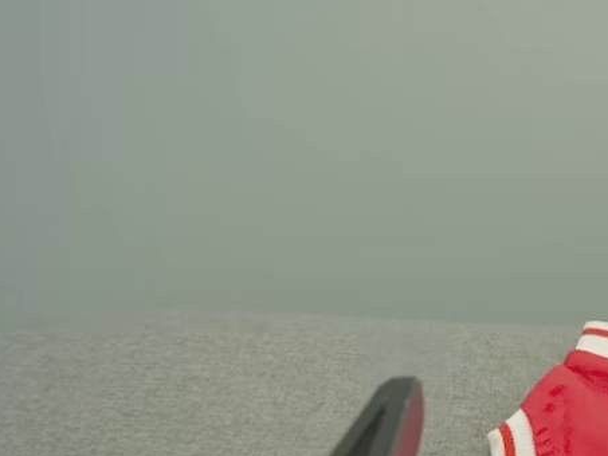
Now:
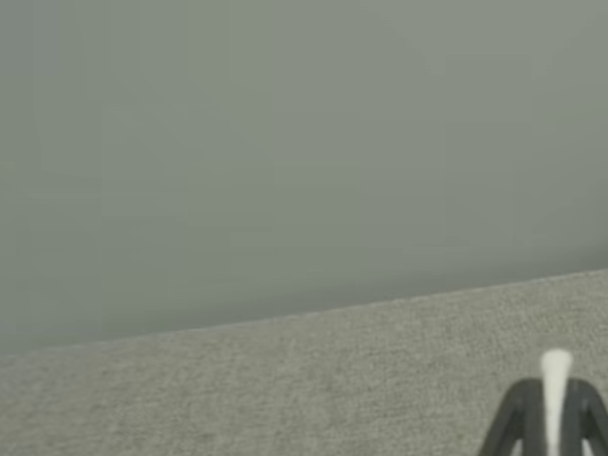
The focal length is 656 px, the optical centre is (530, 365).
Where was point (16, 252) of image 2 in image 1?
[214, 289]
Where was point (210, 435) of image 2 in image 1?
[424, 343]
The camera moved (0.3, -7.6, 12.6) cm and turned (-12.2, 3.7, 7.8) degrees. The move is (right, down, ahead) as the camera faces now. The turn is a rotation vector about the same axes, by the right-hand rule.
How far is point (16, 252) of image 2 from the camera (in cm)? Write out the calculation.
Match in image 1: (214, 289)
Lens distortion: too large to triangulate
Depth by eye ≈ 43.6 cm
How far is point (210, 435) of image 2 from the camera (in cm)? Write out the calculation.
Match in image 1: (424, 343)
Lens distortion: small
With the camera's turn undone = (424, 343) rotated by (12.2, -3.7, -7.8) degrees = (364, 218)
Shift in y = 218 - 435 = -217 px
Pixels from centre = 218 - 365 = -147 px
Depth = (focal length · move down - pixels from centre · move ahead) / shift = (656 · (-7.6) - (-147) · 12.6) / (-217) = (-4985.6 - (-1852.2)) / (-217) = -3133.4 / (-217) = 14.4 cm
